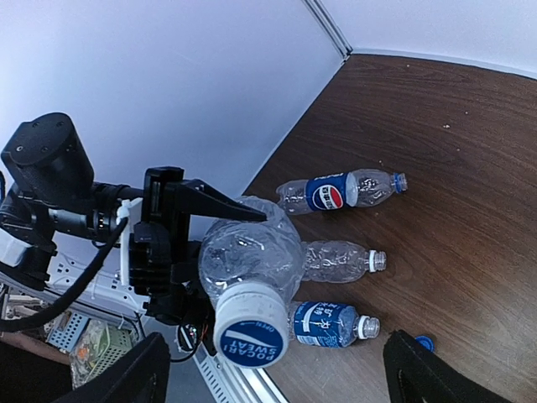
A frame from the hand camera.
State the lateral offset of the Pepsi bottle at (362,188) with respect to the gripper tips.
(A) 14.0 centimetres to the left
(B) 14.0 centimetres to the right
(B) 14.0 centimetres to the right
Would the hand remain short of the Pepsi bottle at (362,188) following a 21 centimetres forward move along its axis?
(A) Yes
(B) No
(A) Yes
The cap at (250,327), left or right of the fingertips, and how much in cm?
1.0 centimetres to the left
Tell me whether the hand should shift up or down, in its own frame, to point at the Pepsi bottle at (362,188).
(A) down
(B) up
(A) down
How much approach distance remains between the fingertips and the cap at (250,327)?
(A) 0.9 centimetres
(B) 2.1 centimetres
(A) 0.9 centimetres
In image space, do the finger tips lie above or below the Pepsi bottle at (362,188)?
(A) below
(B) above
(A) below
